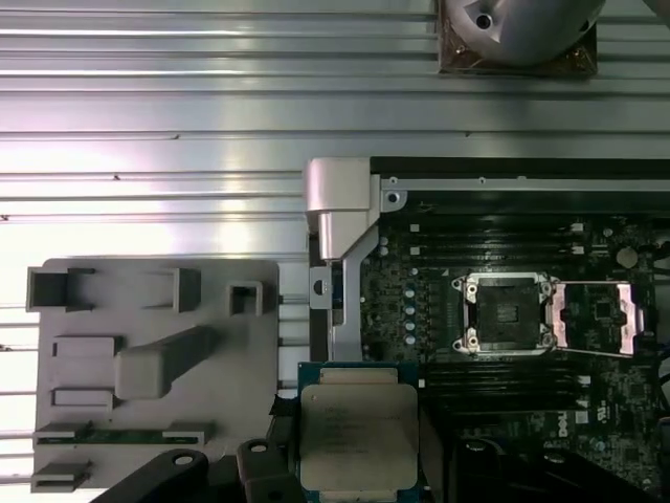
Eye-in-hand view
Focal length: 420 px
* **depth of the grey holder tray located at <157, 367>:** 244 millimetres
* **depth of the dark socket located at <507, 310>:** 378 millimetres
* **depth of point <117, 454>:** 375 millimetres
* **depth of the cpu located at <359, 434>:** 150 millimetres
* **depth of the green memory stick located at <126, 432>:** 371 millimetres
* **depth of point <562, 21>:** 358 millimetres
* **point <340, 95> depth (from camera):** 406 millimetres
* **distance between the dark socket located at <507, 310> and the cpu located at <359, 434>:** 273 millimetres
